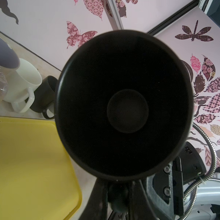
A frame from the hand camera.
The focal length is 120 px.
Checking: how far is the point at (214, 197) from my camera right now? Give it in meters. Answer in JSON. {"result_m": 0.287}
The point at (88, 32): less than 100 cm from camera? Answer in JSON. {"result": true}
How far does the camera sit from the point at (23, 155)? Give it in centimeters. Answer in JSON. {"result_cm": 31.6}
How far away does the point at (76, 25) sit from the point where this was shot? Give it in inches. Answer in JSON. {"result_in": 23.9}
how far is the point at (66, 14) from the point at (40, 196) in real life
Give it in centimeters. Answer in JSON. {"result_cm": 64.0}
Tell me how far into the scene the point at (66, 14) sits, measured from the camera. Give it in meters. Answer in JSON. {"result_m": 0.549}
